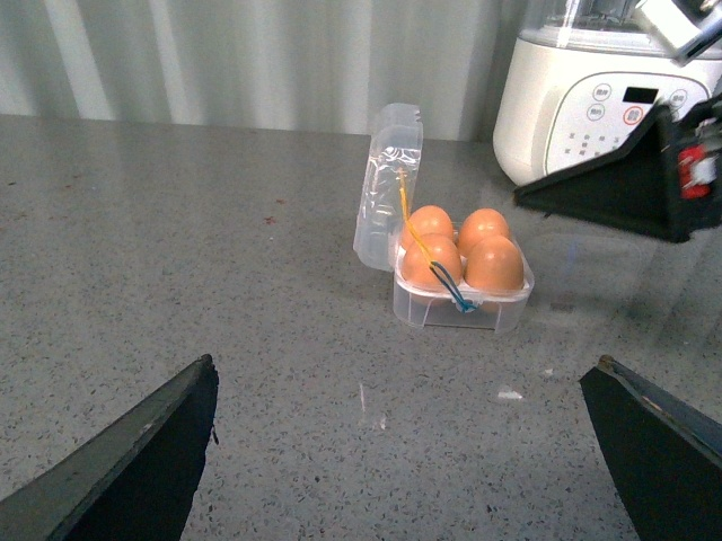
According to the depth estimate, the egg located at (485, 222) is thirty-four centimetres from the camera.
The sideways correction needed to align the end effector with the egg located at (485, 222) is nine centimetres to the right.
